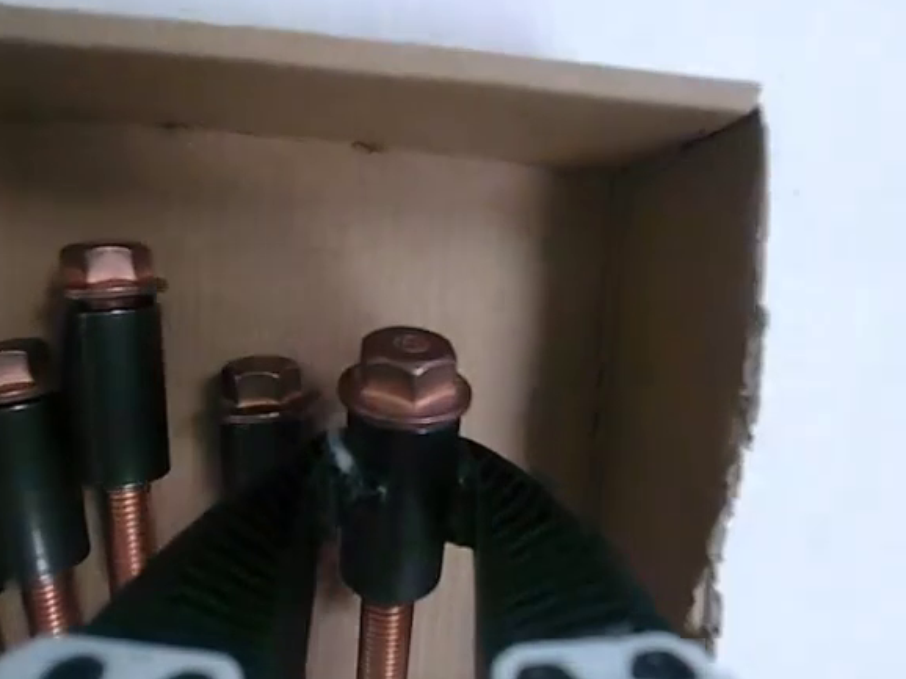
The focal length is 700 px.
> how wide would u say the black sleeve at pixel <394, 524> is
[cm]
About 2.0 cm.
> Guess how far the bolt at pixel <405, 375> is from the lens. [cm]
About 11.2 cm.
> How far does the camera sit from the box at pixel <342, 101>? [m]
About 0.119 m.
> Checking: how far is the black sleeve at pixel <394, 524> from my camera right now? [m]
About 0.120 m.
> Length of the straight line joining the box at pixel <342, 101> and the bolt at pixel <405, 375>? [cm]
About 4.7 cm.
